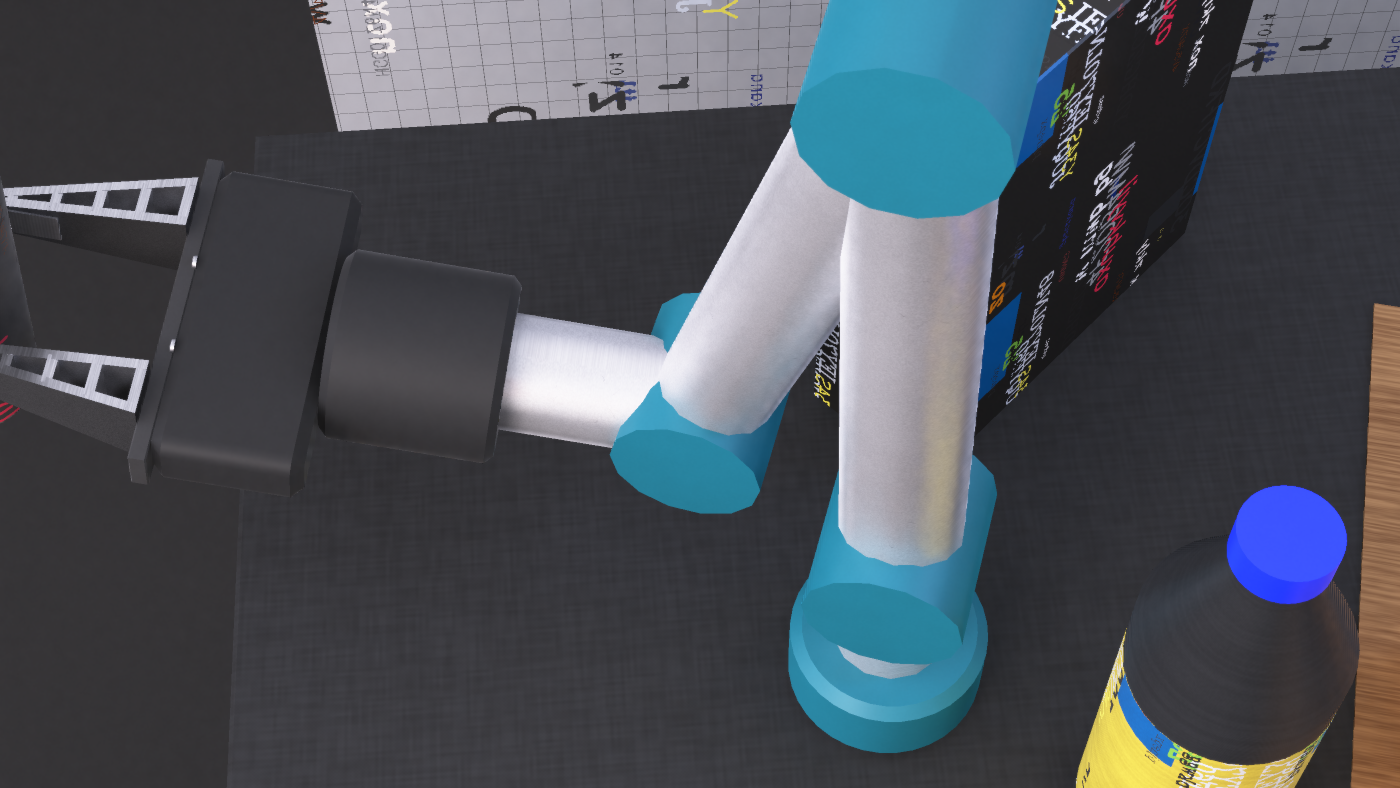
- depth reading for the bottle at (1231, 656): 25.0 in.
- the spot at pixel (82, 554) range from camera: 71.0 in.
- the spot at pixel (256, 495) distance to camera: 33.7 in.
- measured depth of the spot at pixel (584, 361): 29.8 in.
